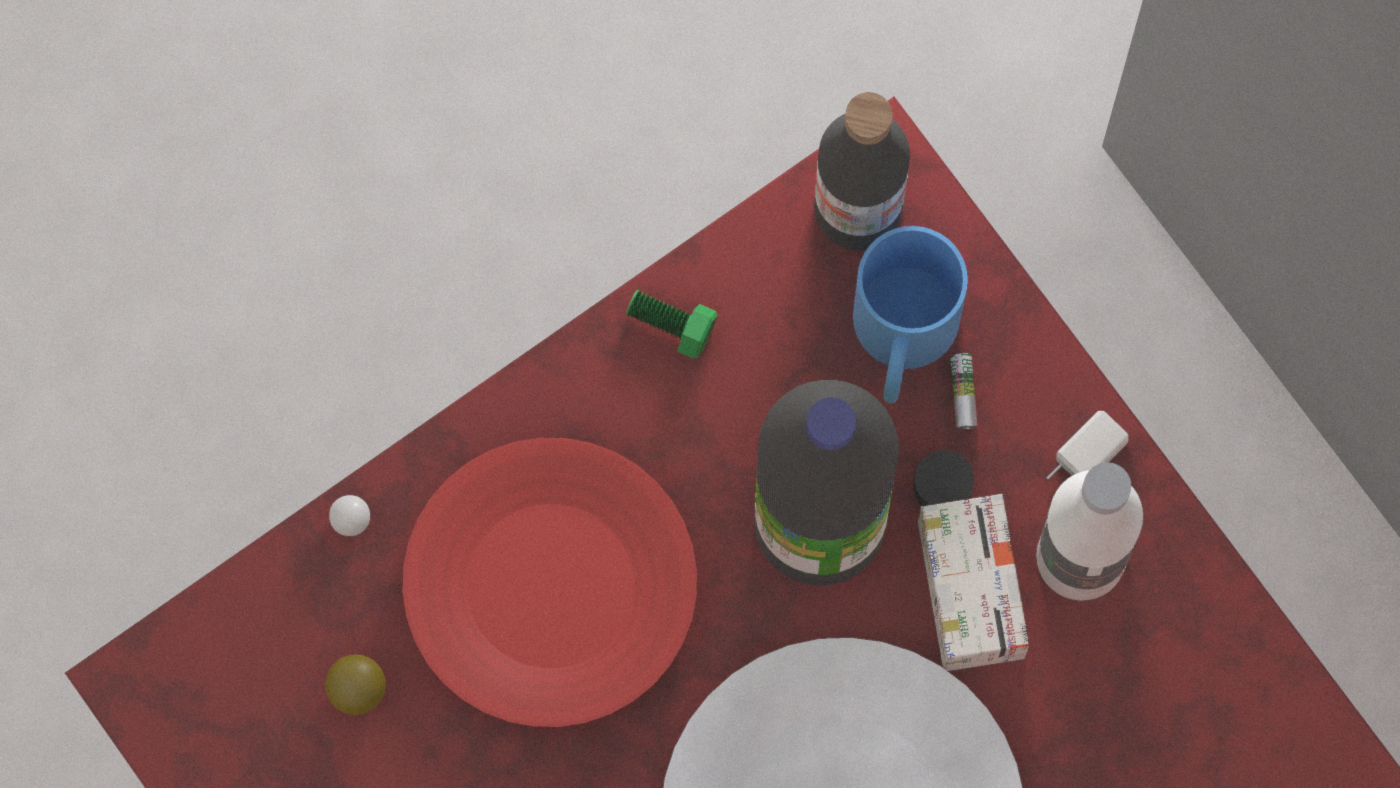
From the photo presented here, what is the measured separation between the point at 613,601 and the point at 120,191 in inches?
36.52

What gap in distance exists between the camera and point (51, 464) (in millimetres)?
4232

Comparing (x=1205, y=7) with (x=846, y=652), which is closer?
(x=846, y=652)

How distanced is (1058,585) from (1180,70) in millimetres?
580

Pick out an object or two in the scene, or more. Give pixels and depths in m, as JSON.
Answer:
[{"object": "battery", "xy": [963, 391], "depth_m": 3.531}]

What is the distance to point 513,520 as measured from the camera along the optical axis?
11.555ft

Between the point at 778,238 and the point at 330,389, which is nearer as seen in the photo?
the point at 778,238

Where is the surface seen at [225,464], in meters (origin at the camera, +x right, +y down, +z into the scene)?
(-0.382, 0.057, 4.232)

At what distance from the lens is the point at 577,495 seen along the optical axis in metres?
3.522

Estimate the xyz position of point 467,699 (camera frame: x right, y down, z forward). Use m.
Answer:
(-0.154, 0.202, 3.479)

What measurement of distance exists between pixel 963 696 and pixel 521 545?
0.312 meters

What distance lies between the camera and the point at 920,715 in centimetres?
348.7

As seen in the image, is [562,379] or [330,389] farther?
[330,389]

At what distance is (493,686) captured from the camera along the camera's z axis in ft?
11.441

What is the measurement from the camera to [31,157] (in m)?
4.289

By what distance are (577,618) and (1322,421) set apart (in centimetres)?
91.7

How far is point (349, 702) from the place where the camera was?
11.367ft

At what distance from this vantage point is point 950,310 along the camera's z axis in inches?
139.92
